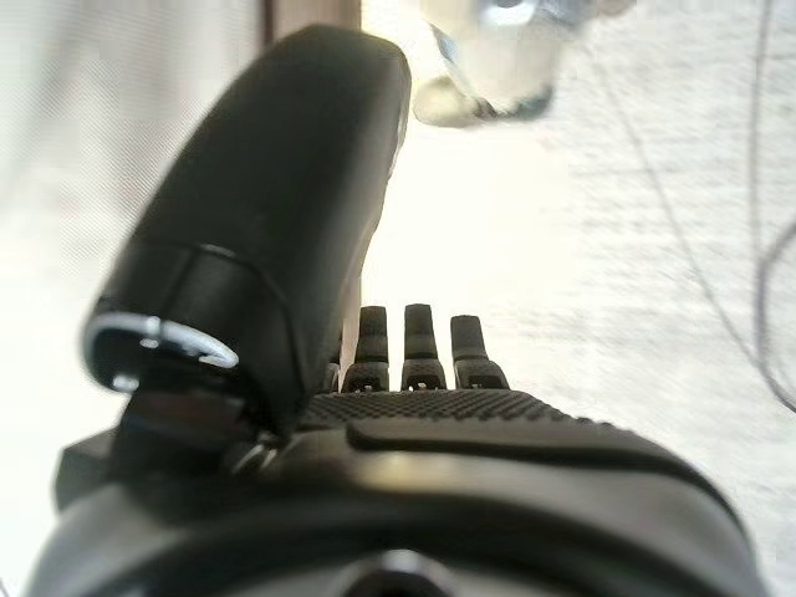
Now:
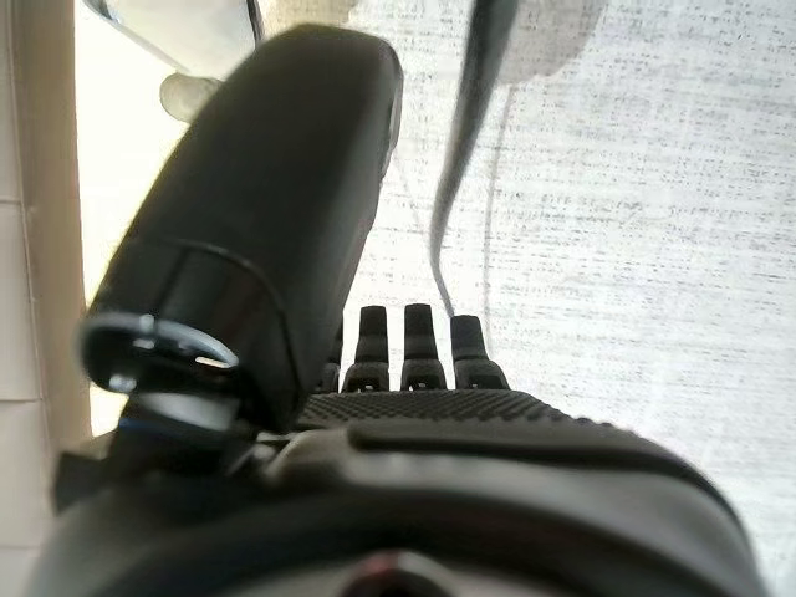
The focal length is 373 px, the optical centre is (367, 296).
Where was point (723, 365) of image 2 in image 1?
out of view
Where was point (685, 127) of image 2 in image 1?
out of view
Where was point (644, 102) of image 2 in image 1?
out of view
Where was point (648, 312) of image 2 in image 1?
out of view
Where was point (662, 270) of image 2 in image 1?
out of view
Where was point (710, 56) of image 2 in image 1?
out of view
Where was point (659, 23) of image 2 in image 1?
out of view
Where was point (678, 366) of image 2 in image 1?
out of view
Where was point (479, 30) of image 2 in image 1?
out of view
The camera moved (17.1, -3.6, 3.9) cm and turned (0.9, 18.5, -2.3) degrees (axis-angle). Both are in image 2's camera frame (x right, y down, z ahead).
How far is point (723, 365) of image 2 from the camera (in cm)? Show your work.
In image 1: out of view, so can't triangulate
Depth ≈ 61.4 cm
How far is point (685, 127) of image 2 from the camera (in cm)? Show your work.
In image 1: out of view, so can't triangulate
Depth ≈ 51.3 cm
